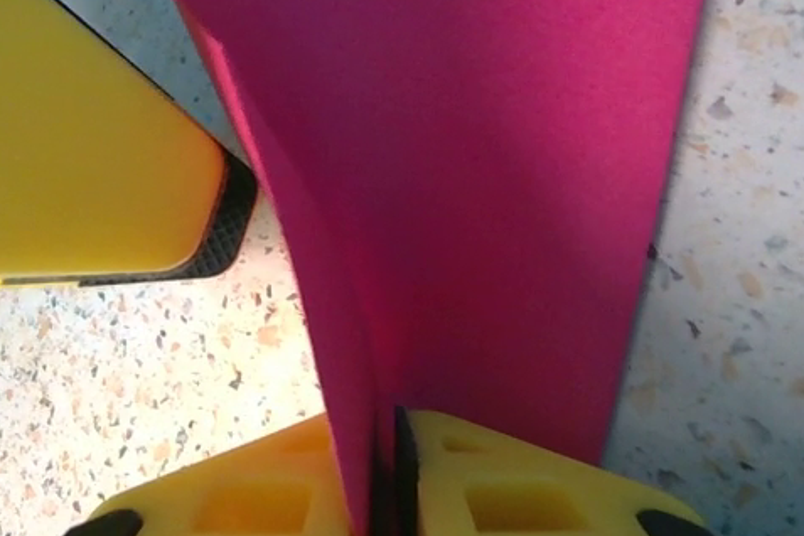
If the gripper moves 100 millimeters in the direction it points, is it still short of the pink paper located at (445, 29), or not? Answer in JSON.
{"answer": false}
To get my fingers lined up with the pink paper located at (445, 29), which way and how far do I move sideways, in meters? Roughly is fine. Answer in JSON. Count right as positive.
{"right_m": 0.01}
